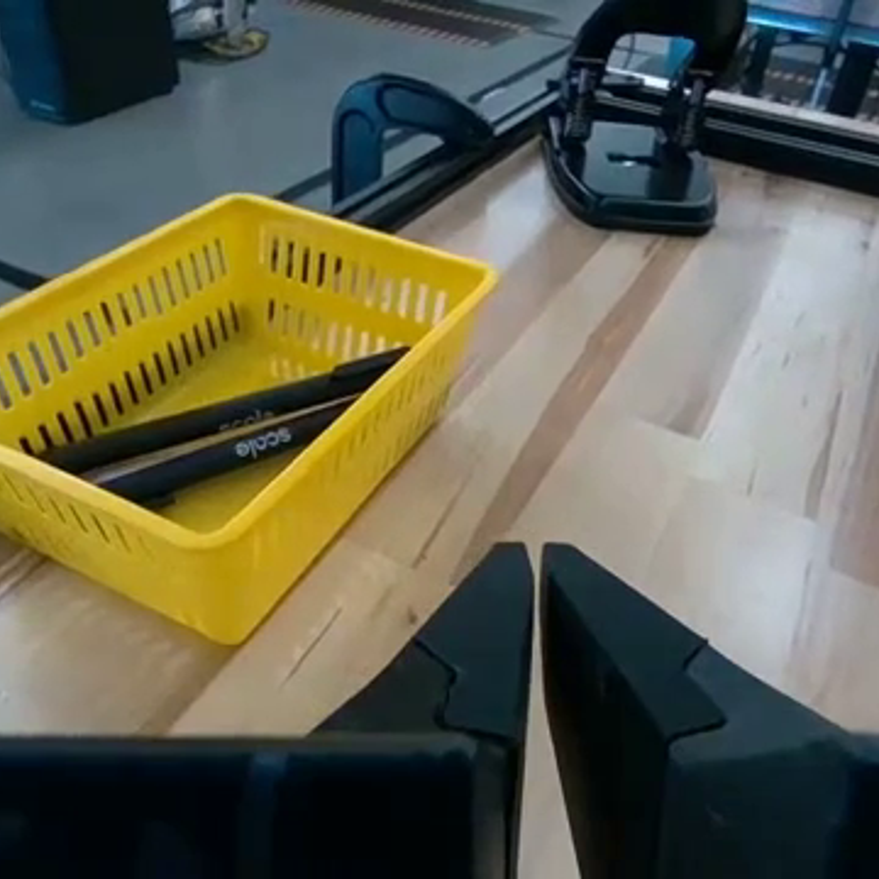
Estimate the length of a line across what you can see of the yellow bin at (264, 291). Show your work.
Actual size: about 14.7 cm
Edges: (25, 543), (311, 213)
Apparent size = sqrt((311 - 25)^2 + (543 - 213)^2) = 437 px
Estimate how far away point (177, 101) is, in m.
3.108
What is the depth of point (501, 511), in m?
0.260
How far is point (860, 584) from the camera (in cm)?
24.8
